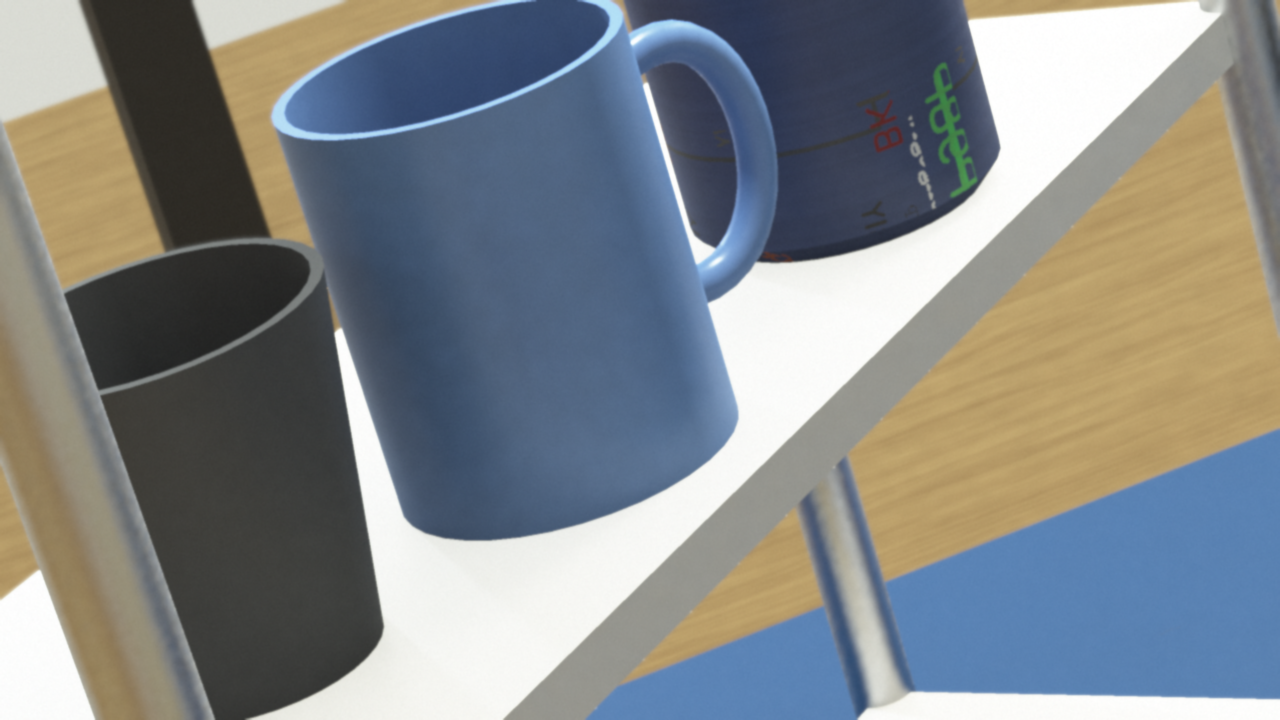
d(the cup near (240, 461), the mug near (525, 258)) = 0.090 m
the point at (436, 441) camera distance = 0.955 m
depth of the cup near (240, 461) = 0.880 m
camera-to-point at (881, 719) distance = 1.333 m
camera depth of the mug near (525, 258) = 0.932 m
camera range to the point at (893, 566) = 3.550 m
